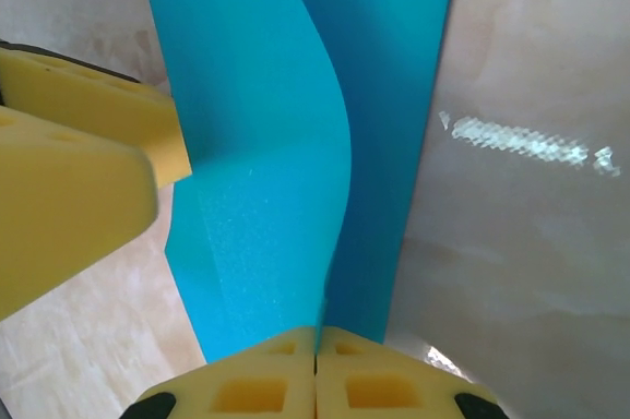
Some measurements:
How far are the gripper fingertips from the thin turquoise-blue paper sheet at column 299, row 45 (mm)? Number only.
68
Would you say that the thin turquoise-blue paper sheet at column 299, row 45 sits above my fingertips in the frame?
yes
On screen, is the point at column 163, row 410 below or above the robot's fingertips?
below
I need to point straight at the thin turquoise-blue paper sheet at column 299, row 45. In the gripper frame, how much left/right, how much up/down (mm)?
left: 4, then up: 58
